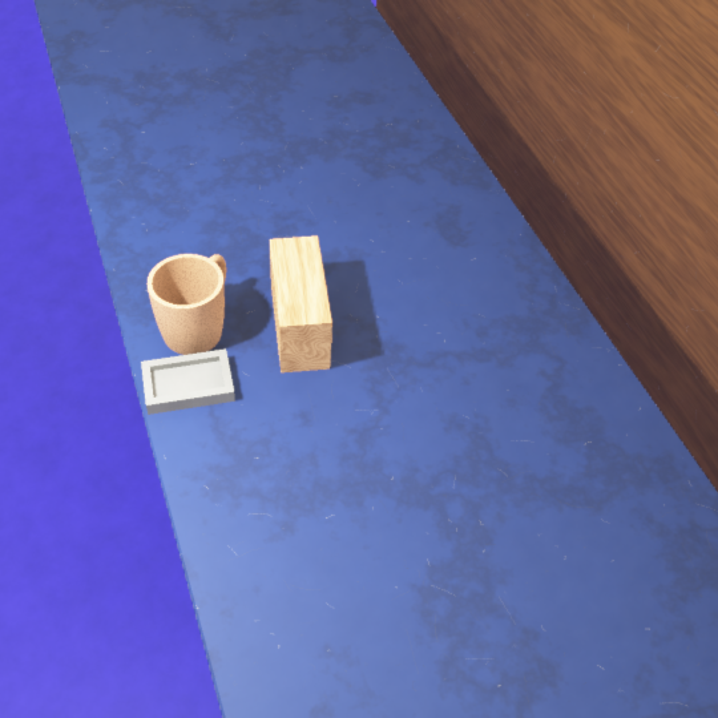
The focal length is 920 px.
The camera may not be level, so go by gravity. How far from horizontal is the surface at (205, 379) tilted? 0 deg
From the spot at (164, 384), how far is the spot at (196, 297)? 4.6 inches
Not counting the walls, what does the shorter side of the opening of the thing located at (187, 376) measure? 1.7 inches
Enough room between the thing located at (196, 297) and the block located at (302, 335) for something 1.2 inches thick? Yes
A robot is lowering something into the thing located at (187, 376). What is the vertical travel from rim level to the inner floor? 0.3 inches
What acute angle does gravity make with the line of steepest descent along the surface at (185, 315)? 1 deg
